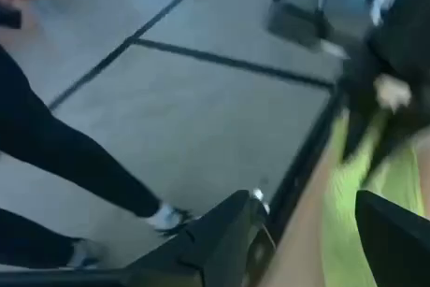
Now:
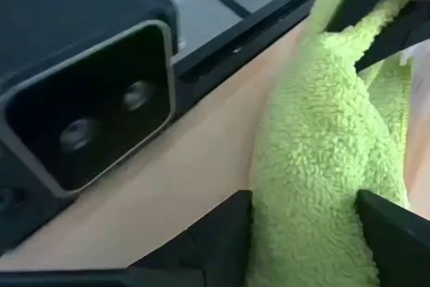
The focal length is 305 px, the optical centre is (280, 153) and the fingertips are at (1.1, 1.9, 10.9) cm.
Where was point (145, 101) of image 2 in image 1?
[263, 254]
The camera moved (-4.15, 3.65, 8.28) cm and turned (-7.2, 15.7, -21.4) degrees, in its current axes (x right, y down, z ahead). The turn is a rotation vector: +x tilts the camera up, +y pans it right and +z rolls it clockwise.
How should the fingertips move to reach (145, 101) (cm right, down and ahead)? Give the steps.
Match in image 1: (263, 254)
Lens distortion: small
With the camera's turn undone = (263, 254) rotated by (7.2, -15.7, 21.4) degrees = (149, 190)
Shift in y = 190 - 101 = 89 px
Pixels from centre = 190 - 153 = 37 px
Depth = (focal length * move down - pixels from centre * move ahead) / shift = (305 * 3.65 - 37 * 8.28) / 89 = (1113.25 - 306.36) / 89 = 806.89 / 89 = 9.1 cm
Right of the camera = (x - centre x) * depth / focal length = (145 - 280) * 9.1 / 305 = -4.0 cm
Down from the camera = (y - centre y) * depth / focal length = (101 - 153) * 9.1 / 305 = -1.6 cm
Offset = (right, down, depth) - fingertips = (-4.0, -1.6, 9.1) - (1.1, 1.9, 10.9) = (-5.1, -3.5, -1.8) cm
Is that point where the fingertips would close? no
